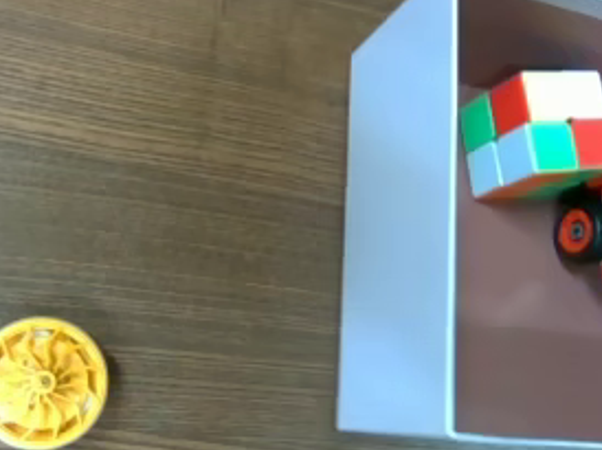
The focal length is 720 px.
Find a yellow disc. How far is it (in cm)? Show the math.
Pixel: (38, 367)
Edge pixels: (19, 321), (61, 446)
Apparent size = sqrt((61 - 19)**2 + (446 - 321)**2) = 132 px
Real size ~ 5.1 cm
Distance from the camera = focal length * real size / apparent size = 720 * 5.1 / 132 = 27.8 cm
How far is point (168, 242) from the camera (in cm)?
32.2
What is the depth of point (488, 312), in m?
0.369
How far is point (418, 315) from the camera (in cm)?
27.5
